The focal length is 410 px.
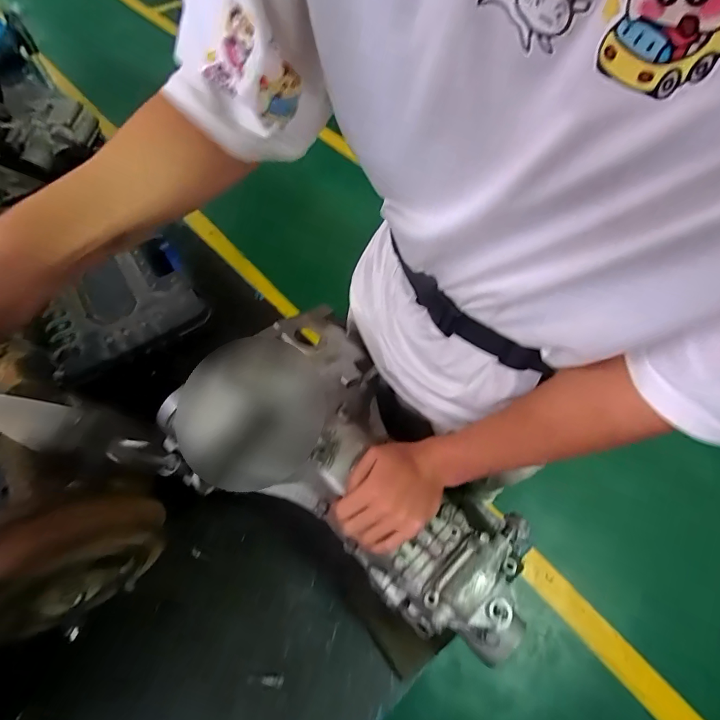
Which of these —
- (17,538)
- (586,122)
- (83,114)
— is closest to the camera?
(586,122)

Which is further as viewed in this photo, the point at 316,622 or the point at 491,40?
the point at 316,622

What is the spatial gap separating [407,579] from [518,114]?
41.6 centimetres

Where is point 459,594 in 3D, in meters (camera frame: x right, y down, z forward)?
(0.095, 0.223, 0.395)

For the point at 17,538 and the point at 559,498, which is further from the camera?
the point at 559,498

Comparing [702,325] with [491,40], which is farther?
[702,325]

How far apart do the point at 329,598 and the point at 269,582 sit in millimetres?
92

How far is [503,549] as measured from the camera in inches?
16.65

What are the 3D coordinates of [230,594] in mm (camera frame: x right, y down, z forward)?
(-184, 334, 592)

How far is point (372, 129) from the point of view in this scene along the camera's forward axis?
0.305m

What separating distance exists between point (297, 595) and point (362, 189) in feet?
4.433

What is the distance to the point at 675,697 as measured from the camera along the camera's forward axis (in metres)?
1.070

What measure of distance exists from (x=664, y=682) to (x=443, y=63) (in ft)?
5.034

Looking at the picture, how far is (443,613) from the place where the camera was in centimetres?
40.0

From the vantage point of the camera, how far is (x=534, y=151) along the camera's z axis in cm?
21.3

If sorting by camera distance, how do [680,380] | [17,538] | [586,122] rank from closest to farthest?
[586,122], [680,380], [17,538]

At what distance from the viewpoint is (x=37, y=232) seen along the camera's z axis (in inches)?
9.61

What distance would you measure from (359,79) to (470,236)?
12.9 cm

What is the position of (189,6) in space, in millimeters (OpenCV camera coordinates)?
(-120, -250, 293)

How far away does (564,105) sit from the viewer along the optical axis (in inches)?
7.48

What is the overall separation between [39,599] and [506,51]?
0.634 m

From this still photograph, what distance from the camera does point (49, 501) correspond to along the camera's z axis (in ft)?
1.482

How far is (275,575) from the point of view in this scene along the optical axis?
1.976ft
